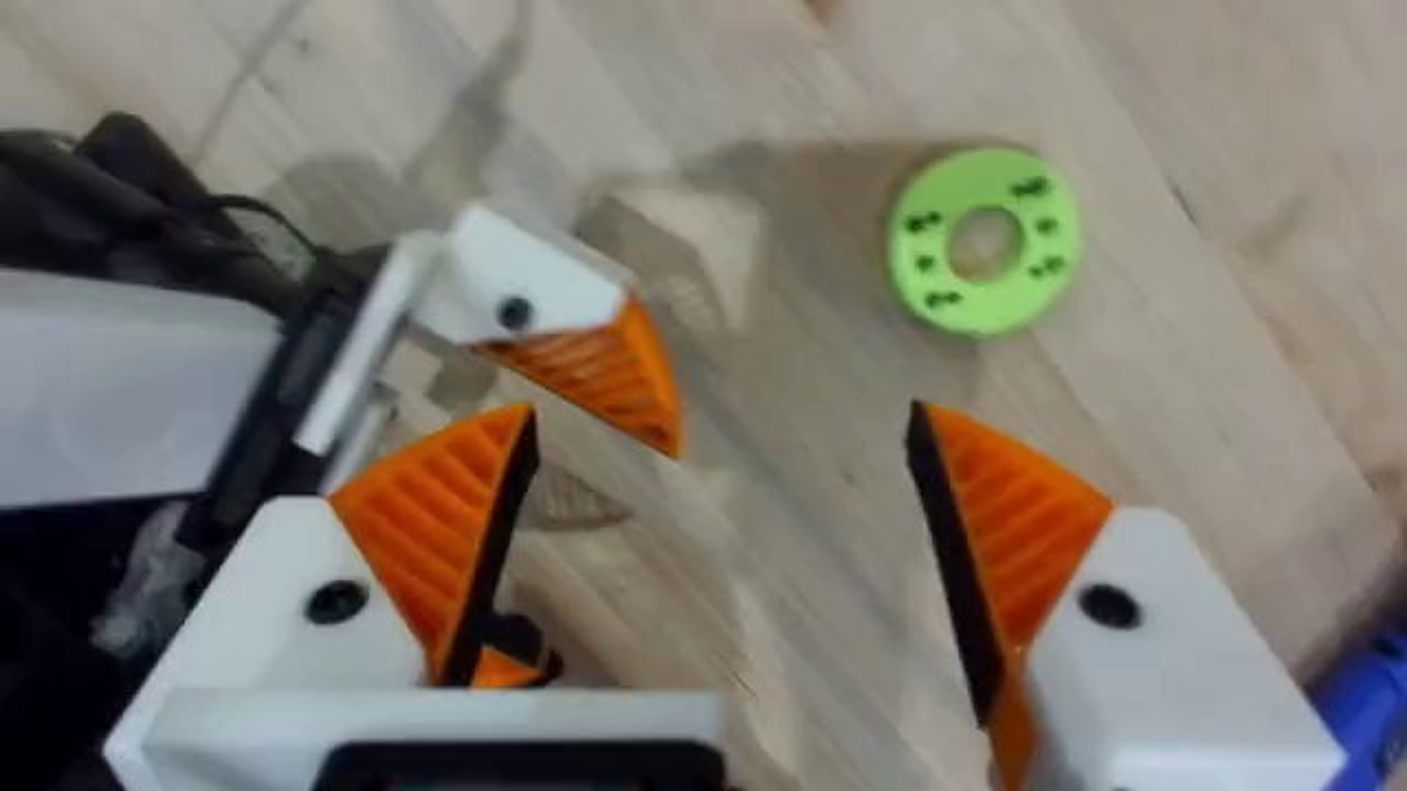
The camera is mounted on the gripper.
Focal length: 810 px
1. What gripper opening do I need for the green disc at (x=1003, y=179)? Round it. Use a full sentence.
The real-world width of the green disc at (x=1003, y=179) is close to 9 centimetres.
